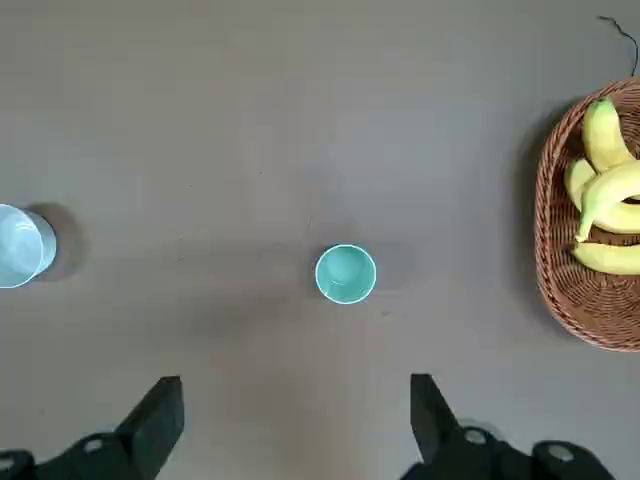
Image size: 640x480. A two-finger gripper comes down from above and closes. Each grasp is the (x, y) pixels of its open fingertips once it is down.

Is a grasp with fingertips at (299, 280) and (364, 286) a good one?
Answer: No

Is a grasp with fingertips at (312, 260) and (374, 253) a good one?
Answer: Yes

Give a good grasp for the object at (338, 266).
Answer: [[311, 275], [376, 284]]

